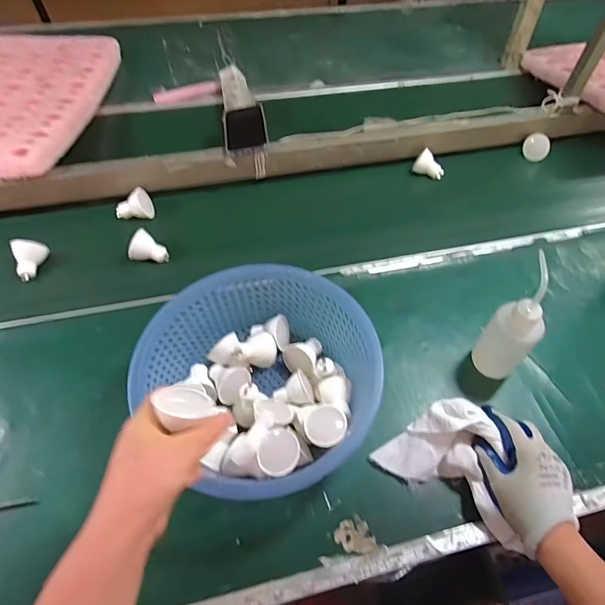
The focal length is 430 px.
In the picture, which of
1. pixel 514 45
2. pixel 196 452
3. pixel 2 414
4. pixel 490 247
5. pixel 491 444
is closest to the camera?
pixel 196 452

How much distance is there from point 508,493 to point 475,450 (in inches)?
2.26

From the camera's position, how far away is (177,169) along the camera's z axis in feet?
2.504

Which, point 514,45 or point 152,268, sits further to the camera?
point 514,45

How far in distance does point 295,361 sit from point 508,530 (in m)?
0.315

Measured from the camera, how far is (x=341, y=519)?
484 millimetres

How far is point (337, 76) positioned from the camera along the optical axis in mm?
1021

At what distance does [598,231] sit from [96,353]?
32.60 inches

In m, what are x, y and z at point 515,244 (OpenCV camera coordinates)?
(0.367, -0.099, 0.711)

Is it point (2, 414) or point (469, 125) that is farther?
point (469, 125)

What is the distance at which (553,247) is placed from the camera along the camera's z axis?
70.3 centimetres

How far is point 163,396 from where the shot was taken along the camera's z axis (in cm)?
39.0

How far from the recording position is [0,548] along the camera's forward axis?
1.578 feet

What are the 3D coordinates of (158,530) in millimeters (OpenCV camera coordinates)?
(-108, 173, 332)

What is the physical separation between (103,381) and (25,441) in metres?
0.106

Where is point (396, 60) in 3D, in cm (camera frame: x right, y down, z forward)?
(23.0, -58.6, 103.8)

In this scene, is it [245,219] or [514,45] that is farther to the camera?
[514,45]

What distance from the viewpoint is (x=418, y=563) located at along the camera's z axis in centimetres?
45.3

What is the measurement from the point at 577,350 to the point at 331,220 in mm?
520

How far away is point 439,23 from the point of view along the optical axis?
122.9 cm

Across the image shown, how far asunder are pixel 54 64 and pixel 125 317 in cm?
68.3

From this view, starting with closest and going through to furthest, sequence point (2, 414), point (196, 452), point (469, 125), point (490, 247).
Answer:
point (196, 452) < point (2, 414) < point (490, 247) < point (469, 125)

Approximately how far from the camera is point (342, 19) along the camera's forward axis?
1.186 m
